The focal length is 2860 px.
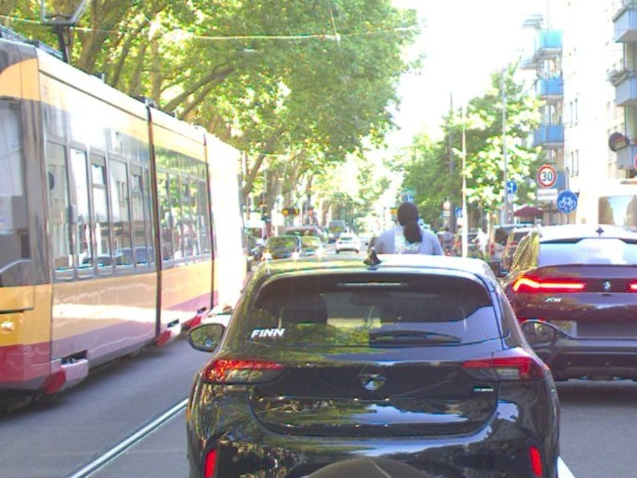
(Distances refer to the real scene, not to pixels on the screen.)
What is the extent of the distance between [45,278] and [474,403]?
12.8 m

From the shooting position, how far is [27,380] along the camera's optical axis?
81.1 feet

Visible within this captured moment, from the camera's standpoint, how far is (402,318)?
12606 millimetres

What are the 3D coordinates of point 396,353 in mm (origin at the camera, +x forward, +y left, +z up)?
(12375, -339, -488)

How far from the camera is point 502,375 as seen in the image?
12.3 m

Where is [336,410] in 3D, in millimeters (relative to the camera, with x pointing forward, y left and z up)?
(12391, -77, -737)

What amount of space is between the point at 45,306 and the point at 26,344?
555 millimetres

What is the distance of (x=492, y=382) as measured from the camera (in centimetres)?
1234

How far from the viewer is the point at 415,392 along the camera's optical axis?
484 inches

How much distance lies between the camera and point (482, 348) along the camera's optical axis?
12.4m

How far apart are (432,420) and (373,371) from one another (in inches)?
12.9

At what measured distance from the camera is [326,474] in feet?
40.2

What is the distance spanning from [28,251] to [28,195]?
77cm

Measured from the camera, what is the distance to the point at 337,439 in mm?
12174

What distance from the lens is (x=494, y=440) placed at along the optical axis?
40.5ft

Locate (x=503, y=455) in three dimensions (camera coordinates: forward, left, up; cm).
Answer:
(1231, -80, -92)
